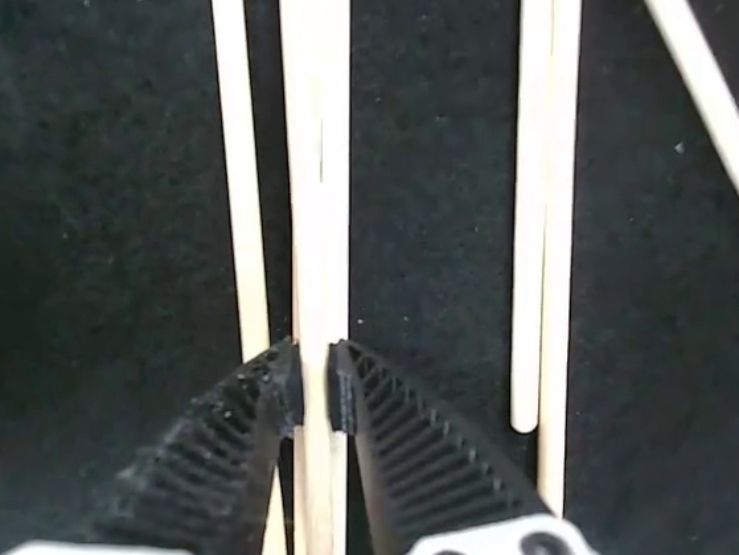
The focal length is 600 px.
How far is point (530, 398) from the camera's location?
136 mm

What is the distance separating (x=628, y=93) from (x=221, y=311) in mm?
99

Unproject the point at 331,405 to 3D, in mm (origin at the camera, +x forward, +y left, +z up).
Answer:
(124, 8, -26)

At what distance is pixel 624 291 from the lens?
13.7 centimetres

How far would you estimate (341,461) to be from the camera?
13.3 cm

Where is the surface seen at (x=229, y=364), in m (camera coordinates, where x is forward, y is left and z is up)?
(0.128, 0.030, -0.019)

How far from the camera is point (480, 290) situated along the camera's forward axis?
0.133 m

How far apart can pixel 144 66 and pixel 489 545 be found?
105 millimetres

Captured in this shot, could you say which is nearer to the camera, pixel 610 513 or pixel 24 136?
pixel 24 136

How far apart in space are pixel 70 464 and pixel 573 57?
137 mm

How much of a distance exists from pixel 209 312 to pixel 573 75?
9.2cm

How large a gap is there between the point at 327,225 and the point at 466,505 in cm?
6.3

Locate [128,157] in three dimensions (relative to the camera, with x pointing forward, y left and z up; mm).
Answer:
(120, 48, 24)

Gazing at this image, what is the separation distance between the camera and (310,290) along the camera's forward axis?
0.125m

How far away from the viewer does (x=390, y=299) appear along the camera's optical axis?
0.131 m

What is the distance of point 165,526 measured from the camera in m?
0.081

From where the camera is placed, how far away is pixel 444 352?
13.4cm

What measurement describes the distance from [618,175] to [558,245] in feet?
0.066

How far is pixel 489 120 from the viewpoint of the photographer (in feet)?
0.419
